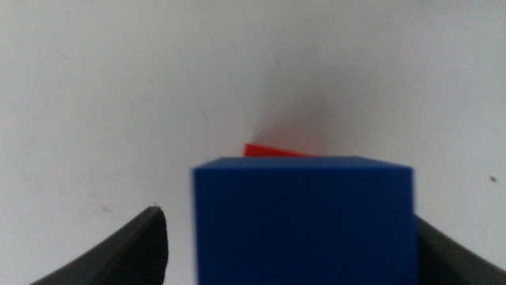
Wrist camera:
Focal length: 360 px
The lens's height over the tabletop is 22.4 cm.
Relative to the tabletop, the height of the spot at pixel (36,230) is 0.0 cm.
